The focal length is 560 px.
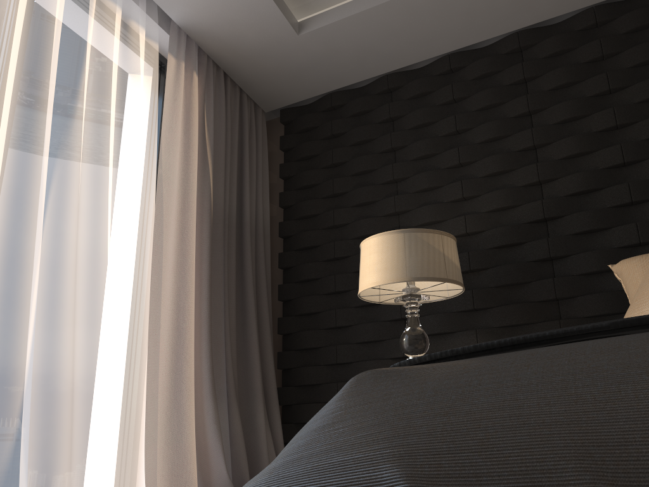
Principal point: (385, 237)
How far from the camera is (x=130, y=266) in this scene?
2.39 metres

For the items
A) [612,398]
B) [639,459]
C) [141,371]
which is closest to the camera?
[639,459]

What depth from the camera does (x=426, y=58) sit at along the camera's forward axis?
3.28 metres

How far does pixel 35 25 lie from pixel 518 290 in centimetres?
232

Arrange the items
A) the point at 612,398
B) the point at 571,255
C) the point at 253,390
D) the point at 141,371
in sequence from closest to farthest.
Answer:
1. the point at 612,398
2. the point at 141,371
3. the point at 571,255
4. the point at 253,390

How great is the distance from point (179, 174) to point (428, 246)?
1.36 meters

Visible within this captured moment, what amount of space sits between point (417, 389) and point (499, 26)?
2.81 m

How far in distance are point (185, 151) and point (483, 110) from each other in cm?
160

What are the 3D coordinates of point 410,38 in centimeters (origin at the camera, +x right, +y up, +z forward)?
(14, 111, 310)

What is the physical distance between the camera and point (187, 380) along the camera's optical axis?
249 centimetres

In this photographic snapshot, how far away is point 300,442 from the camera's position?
2.10 ft

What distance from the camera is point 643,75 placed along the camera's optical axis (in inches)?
108

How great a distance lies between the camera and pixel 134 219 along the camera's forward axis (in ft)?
7.98

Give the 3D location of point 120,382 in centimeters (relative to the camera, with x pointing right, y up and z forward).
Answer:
(-109, -59, 228)

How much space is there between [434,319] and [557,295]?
2.04 feet

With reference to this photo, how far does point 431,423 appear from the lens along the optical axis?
55 centimetres

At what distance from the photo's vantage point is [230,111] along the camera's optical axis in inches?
129

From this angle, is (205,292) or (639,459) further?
(205,292)

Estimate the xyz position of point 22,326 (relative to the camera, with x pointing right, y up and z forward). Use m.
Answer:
(-1.19, -0.29, 1.82)

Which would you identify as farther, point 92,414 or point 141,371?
point 141,371

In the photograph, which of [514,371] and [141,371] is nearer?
[514,371]

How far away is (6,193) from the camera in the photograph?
191cm

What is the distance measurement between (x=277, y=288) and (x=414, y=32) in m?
1.71
